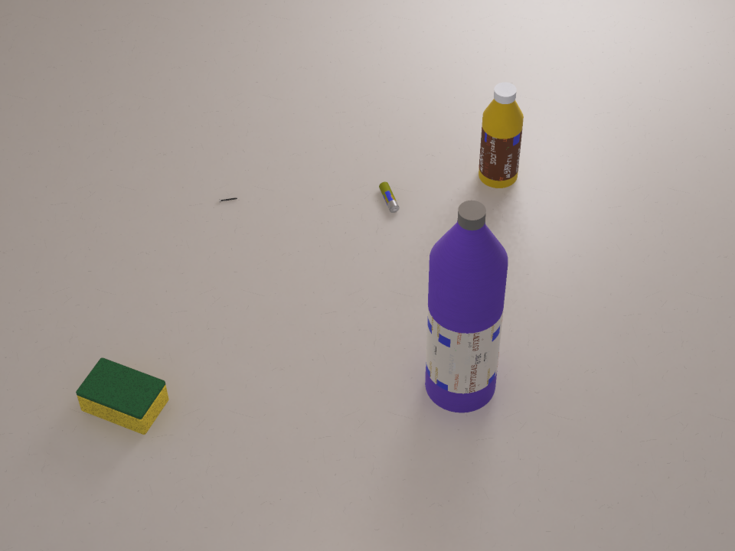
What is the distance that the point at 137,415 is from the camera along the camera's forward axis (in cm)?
157.3

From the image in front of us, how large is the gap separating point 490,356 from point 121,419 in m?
0.45

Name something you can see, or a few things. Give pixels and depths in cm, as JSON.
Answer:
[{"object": "bottle", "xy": [465, 312], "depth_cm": 147.4}]

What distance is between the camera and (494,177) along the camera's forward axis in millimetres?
1859

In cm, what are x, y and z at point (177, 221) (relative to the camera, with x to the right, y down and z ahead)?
(-26.5, -7.5, 183.9)

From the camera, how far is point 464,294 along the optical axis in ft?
4.76

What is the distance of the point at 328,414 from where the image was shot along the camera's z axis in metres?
1.62

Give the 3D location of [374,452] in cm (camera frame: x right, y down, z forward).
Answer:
(0.8, 21.3, 158.1)

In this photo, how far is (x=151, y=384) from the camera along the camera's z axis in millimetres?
1604

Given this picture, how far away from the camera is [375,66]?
2.06 m

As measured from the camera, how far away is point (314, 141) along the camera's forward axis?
194.4 cm

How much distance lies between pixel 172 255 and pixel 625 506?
0.69 m

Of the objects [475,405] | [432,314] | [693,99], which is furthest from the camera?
[693,99]

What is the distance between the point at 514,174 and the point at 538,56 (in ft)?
0.96

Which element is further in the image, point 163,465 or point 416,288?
point 416,288

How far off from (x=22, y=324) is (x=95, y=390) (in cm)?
18.6

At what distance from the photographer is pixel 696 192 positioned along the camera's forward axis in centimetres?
186.5

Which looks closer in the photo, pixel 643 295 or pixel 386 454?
pixel 386 454
